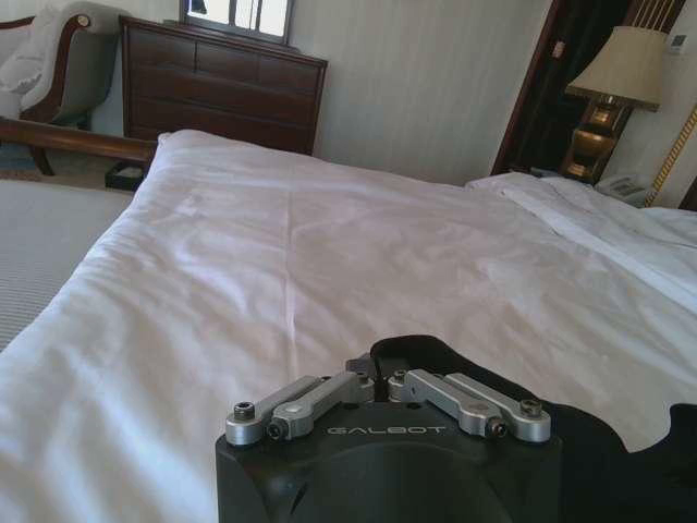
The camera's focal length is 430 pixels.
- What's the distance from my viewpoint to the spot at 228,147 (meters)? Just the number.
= 1.212
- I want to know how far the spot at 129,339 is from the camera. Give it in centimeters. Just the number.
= 46.8
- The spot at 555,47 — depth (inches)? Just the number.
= 119.4
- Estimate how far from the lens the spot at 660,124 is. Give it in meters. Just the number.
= 2.080
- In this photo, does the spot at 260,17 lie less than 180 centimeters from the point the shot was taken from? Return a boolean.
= false
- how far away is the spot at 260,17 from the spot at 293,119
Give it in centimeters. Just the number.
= 74.1
